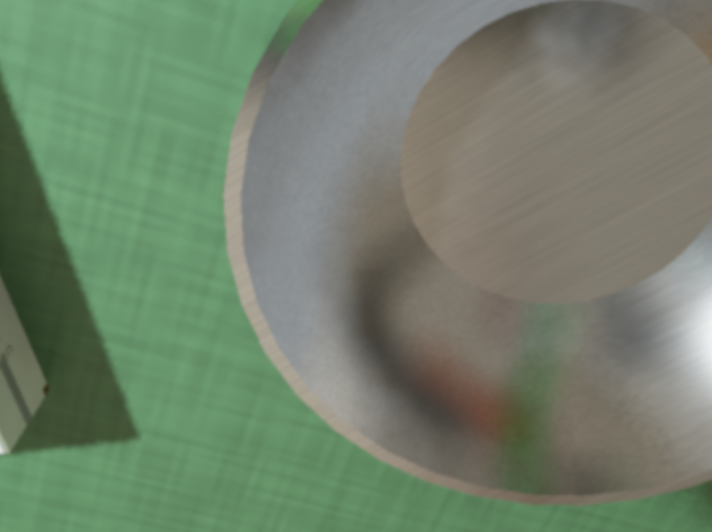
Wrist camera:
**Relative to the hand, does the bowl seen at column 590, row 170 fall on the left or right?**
right

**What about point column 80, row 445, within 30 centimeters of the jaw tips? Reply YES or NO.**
YES

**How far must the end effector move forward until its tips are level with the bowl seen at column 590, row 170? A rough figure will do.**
around 3 inches

